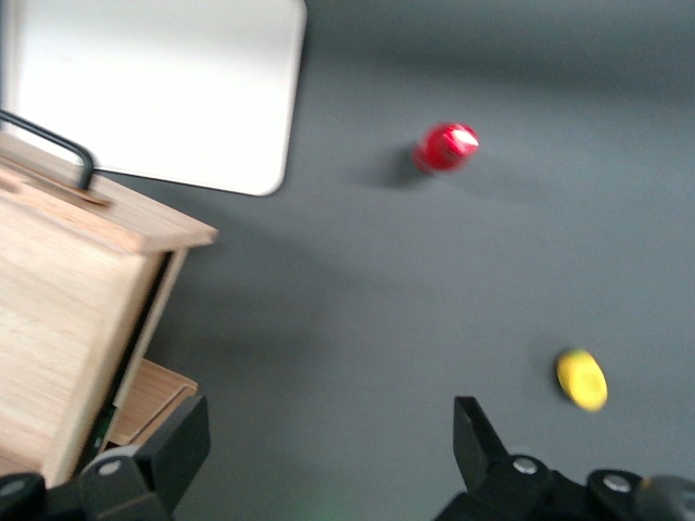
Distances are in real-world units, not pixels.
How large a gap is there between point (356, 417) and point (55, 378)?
1.290 feet

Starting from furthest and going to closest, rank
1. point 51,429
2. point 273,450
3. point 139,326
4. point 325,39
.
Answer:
point 273,450, point 325,39, point 51,429, point 139,326

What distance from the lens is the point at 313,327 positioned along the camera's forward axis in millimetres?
611

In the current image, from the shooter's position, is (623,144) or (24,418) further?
(623,144)

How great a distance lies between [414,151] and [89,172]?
387mm

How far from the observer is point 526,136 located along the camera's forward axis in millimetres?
564

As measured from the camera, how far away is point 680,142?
0.563 m

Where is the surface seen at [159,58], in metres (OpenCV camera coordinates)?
(-0.258, -0.271, 0.553)

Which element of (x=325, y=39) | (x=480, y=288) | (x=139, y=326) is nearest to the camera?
(x=139, y=326)

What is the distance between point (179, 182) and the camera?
580 millimetres

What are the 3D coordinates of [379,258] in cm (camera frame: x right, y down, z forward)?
(3.8, -0.3, 59.4)

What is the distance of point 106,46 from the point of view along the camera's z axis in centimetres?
55.1

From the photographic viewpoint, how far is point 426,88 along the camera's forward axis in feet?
1.825

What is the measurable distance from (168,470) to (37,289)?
1.231 feet

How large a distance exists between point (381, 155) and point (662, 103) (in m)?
0.382

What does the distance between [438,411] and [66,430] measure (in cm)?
47.3

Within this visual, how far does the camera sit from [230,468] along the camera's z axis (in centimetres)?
65.0

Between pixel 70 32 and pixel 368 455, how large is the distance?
28.73 inches

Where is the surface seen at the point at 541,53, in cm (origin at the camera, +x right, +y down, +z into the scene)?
(24.9, -27.4, 54.7)

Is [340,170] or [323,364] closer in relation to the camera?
[340,170]

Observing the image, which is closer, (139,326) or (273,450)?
(139,326)

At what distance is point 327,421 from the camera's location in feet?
2.083

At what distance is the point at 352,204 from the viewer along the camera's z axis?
0.582m
